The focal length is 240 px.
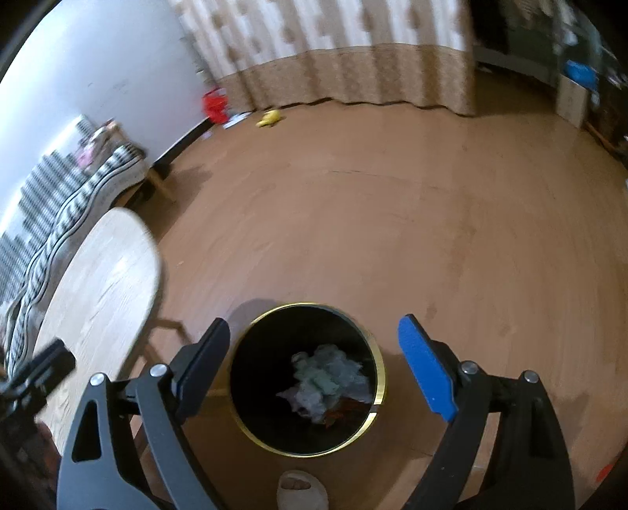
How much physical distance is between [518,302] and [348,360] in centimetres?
49.0

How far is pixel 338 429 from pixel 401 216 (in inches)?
24.97

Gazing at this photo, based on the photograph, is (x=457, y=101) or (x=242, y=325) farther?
(x=457, y=101)

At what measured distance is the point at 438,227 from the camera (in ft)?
2.207

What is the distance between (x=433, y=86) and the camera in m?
0.989

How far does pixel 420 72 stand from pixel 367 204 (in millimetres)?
938

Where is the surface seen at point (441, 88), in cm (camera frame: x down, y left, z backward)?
(-96.1, -71.7, -97.8)

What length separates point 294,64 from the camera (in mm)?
1241

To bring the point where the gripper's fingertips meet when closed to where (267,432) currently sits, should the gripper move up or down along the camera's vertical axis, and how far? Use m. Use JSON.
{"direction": "down", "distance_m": 0.239}

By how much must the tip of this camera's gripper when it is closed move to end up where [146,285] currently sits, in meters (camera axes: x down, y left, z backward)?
(-0.003, 0.200, -0.101)

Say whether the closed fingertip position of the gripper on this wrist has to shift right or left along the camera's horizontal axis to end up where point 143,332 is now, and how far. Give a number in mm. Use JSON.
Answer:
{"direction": "left", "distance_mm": 184}

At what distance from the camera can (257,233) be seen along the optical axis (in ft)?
2.864

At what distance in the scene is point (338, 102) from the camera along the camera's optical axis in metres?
1.411

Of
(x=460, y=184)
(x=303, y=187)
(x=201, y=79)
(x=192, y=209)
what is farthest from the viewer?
(x=201, y=79)

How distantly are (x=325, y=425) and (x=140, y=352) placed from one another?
0.406 metres

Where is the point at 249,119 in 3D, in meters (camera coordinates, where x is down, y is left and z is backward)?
(-1.128, 0.543, -1.681)

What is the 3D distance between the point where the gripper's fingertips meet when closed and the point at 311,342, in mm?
393

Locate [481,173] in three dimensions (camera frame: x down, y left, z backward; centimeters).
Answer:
(-33.0, -65.4, -74.4)

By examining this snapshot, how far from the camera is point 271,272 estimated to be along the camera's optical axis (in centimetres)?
75.3

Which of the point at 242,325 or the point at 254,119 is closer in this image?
the point at 242,325

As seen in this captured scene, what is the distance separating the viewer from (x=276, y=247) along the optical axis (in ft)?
2.642

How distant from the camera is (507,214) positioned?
61.8 cm

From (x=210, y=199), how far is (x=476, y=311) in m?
1.209

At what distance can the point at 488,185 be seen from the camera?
70.5 cm

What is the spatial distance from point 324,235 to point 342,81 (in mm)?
1146

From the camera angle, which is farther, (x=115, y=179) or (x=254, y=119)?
(x=254, y=119)

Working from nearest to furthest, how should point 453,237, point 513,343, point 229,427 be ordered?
point 513,343 → point 229,427 → point 453,237
